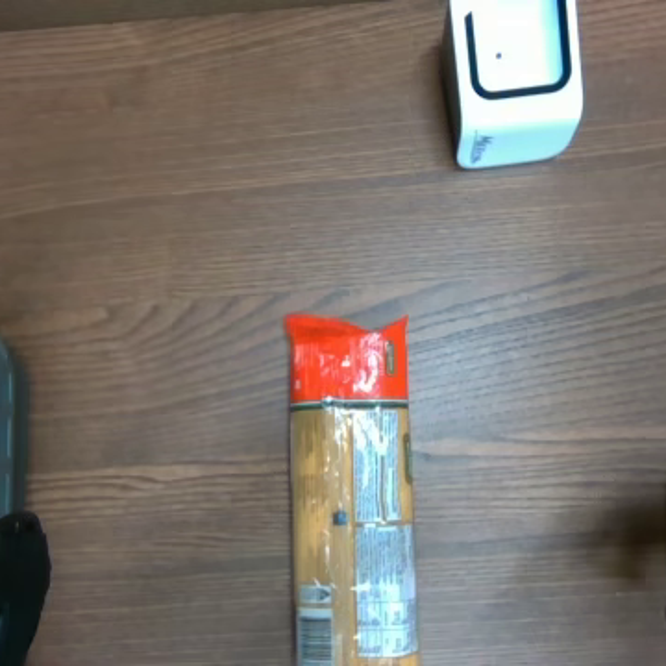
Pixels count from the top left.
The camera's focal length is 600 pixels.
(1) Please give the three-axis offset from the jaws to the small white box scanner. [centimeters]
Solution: 11 cm right, 8 cm up and 40 cm forward.
